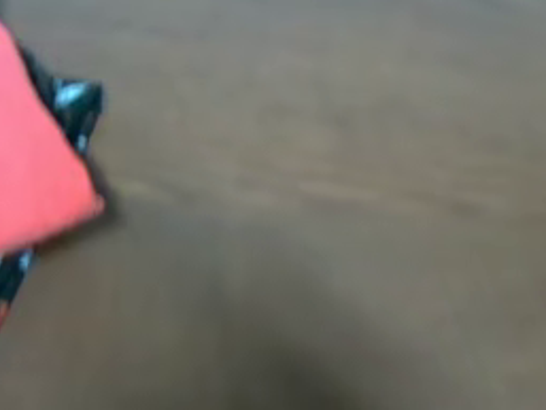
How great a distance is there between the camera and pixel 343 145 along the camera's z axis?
45.1cm

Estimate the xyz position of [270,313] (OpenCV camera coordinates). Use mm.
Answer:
(0, 57, 372)

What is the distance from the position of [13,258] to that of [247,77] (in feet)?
0.634

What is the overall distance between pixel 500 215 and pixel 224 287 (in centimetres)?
17.5

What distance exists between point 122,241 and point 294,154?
0.381ft

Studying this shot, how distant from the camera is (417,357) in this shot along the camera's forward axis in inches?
14.00

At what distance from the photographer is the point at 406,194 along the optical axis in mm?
427

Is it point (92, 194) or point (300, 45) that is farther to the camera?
point (300, 45)

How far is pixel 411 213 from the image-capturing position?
0.418 m

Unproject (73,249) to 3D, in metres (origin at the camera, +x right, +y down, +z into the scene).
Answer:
(-0.101, 0.024, 0.396)

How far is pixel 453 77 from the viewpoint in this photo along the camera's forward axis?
50.1 cm

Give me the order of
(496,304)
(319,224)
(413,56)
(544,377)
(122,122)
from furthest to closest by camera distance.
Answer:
1. (413,56)
2. (122,122)
3. (319,224)
4. (496,304)
5. (544,377)

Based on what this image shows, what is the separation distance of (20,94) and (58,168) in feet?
0.142

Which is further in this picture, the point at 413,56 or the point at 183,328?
the point at 413,56

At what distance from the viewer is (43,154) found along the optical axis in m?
0.354

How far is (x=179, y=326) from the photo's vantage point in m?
0.367

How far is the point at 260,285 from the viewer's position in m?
0.383

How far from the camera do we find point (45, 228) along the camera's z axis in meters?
0.355

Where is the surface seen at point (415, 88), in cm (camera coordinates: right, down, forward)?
(10.2, -8.4, 49.0)

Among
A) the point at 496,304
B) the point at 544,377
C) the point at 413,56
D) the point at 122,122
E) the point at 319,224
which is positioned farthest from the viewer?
the point at 413,56

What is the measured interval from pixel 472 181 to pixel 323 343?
0.154 meters

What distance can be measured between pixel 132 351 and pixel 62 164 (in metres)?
0.095
